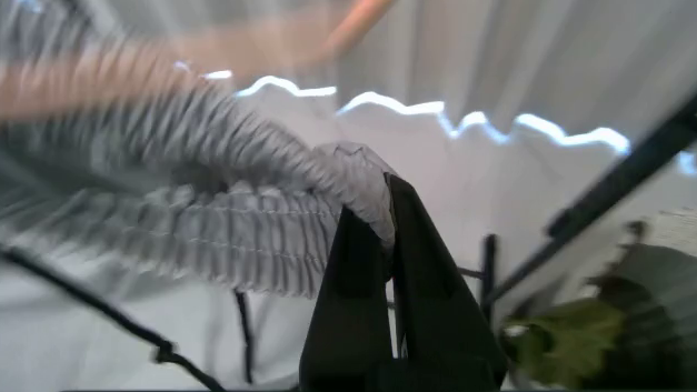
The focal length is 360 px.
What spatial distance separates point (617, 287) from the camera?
0.853 meters

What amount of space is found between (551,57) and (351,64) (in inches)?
23.50

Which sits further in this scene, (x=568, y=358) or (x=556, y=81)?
(x=556, y=81)

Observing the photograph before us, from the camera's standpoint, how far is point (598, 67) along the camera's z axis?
3.237 feet

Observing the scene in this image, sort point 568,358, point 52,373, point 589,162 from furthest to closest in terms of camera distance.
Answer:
point 589,162 → point 52,373 → point 568,358

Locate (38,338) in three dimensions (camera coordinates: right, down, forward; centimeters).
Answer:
(-86.4, 39.7, 98.7)

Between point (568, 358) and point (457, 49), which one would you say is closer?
point (568, 358)

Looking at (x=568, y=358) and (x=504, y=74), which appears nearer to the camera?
(x=568, y=358)

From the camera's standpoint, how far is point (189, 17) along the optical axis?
1.216 meters

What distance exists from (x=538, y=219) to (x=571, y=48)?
0.492 meters

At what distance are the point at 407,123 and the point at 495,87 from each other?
1.032ft

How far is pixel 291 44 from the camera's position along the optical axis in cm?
122.2

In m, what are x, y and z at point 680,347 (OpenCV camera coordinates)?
(0.724, 0.330, 0.771)

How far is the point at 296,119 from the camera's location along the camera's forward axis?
4.385 ft

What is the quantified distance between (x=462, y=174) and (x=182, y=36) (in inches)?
44.16

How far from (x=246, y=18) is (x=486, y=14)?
0.759 metres

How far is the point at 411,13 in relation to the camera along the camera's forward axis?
0.997 metres

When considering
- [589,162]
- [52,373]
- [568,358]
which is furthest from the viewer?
[589,162]

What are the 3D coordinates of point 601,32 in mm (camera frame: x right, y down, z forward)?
(648, -418, 905)

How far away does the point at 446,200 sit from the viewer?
114.7cm

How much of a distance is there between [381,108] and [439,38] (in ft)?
1.145

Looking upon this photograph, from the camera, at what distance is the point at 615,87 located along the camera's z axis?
1.023 metres

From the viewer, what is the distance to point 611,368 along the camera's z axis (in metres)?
0.861
